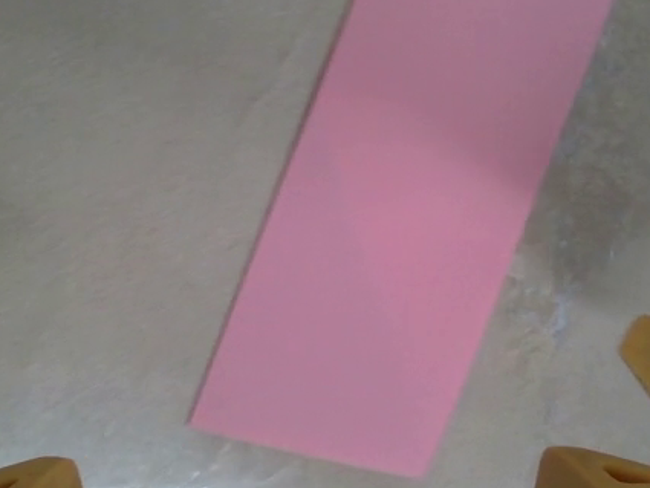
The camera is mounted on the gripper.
Which is further off, point column 569, row 83 or the paper at column 412, row 202?
Options: point column 569, row 83 | the paper at column 412, row 202
point column 569, row 83
What depth does the camera see point column 285, row 270 at?
Options: 32.0cm | 10.1cm | 5.6cm | 17.9cm
17.9cm
Need depth of point column 548, row 266 from the camera.
Options: 3.4cm | 12.8cm | 25.1cm | 6.6cm
25.1cm
